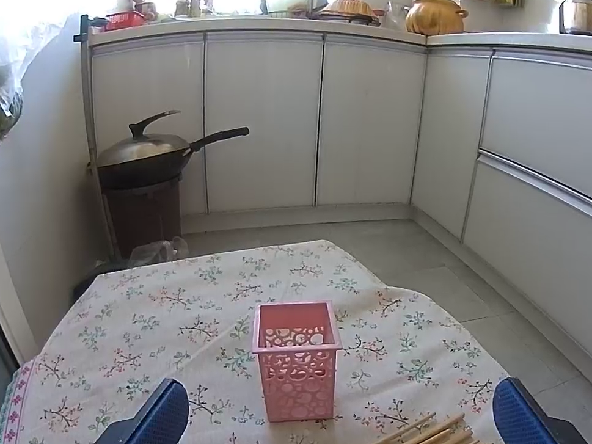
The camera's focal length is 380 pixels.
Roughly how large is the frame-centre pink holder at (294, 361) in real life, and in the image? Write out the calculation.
True size ≈ 12.4 cm
Edge pixels: (294, 302), (299, 421)
Size in pixels = √((299 − 294)² + (421 − 302)²) = 119 px
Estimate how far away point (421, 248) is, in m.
1.398
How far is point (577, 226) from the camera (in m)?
0.759
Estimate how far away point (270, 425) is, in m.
0.365
